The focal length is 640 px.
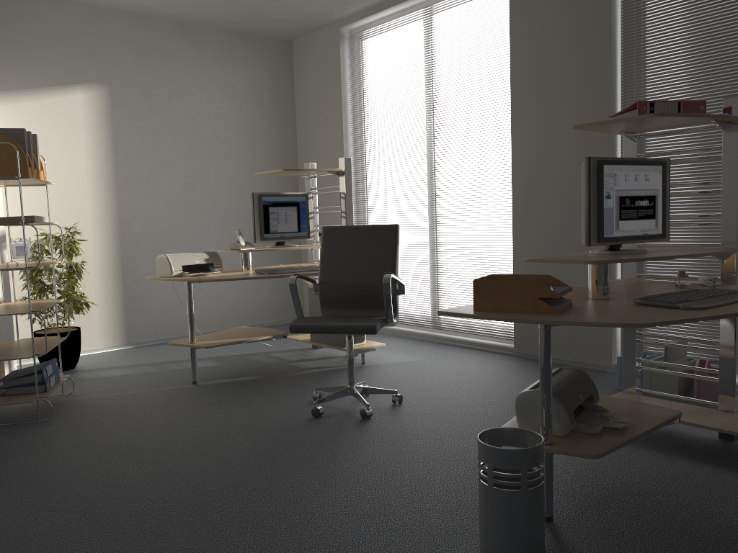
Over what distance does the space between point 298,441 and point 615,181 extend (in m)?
1.91

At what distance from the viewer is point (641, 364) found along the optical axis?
3.31 m

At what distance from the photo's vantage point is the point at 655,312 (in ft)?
7.11

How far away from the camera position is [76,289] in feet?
17.0

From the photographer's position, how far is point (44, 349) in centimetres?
375

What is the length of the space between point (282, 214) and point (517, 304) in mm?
2936

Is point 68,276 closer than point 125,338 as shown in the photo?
Yes

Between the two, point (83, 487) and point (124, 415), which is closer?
point (83, 487)

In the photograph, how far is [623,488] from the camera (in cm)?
249

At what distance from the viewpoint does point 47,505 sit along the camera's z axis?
8.25 ft

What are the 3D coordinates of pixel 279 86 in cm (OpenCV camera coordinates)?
(-94, -200, 669)

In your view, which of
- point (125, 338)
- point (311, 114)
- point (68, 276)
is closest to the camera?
point (68, 276)

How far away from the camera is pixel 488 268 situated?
526cm

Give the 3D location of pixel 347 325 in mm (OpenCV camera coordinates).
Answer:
(-115, 255, 3351)

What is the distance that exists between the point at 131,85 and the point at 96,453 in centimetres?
375

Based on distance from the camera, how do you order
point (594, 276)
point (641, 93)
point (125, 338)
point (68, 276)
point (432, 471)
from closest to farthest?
point (594, 276), point (432, 471), point (641, 93), point (68, 276), point (125, 338)

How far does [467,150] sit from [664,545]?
3797mm

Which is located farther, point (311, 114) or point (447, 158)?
point (311, 114)

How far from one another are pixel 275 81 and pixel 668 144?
409 centimetres

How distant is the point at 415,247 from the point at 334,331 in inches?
104

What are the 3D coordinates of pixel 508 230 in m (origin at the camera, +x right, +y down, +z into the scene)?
(1.07, -0.36, 4.93)

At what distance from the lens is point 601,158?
2696 mm

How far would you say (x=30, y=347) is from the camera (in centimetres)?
384
